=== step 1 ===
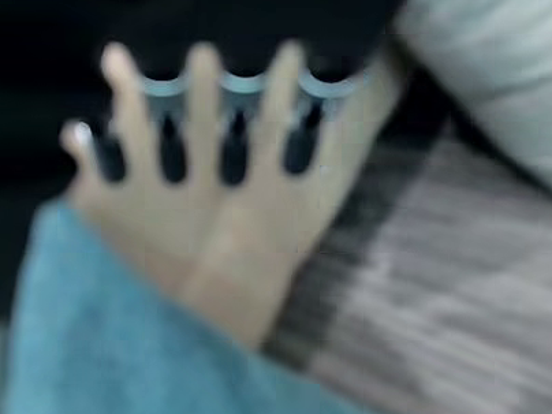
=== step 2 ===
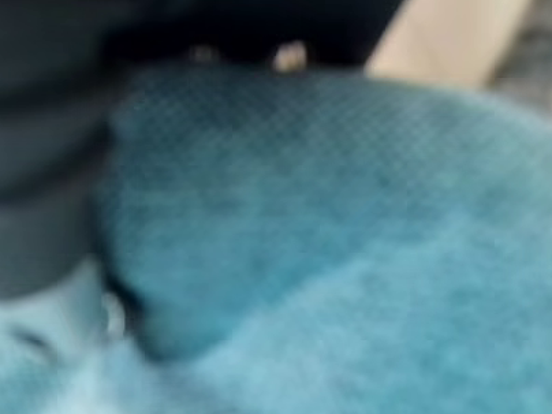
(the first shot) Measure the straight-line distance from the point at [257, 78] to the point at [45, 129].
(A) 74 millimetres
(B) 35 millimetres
(A)
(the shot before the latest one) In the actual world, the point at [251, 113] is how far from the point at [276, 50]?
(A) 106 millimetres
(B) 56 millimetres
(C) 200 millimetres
(B)
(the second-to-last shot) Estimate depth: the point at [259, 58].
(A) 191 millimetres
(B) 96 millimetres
(B)
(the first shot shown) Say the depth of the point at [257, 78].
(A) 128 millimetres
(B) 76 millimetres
(A)
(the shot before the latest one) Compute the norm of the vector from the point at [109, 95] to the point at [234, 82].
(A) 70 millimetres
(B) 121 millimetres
(A)
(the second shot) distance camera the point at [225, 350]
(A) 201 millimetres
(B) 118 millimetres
(B)
